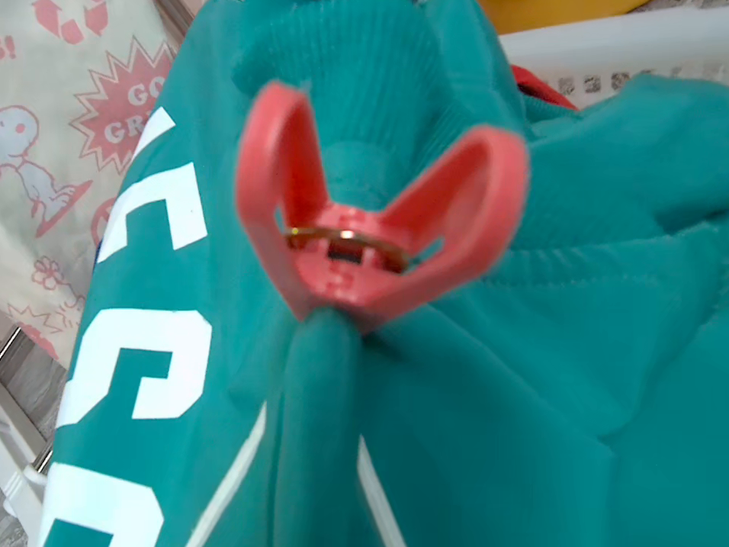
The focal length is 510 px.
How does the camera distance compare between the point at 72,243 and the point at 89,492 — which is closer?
the point at 89,492

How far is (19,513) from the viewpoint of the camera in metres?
0.326

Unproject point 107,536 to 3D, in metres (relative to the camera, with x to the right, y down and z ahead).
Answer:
(-0.077, 0.074, 0.146)

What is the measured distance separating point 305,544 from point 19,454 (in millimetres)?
402

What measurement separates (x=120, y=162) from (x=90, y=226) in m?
0.031

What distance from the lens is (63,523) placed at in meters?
0.152

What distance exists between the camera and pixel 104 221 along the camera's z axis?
229mm

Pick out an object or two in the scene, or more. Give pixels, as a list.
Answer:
- red clothespin (376, 229)

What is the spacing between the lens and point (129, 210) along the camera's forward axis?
167 millimetres

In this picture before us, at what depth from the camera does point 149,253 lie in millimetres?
162

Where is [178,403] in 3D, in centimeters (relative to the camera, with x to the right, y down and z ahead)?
(-6.0, 3.9, 15.6)

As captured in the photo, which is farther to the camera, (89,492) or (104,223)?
(104,223)

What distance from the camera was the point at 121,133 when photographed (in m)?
0.223

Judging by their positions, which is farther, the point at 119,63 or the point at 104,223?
the point at 104,223

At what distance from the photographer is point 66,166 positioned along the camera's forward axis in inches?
8.23

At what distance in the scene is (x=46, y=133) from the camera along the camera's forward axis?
7.80 inches

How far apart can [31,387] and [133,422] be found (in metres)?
0.389

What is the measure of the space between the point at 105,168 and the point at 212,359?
0.123 m
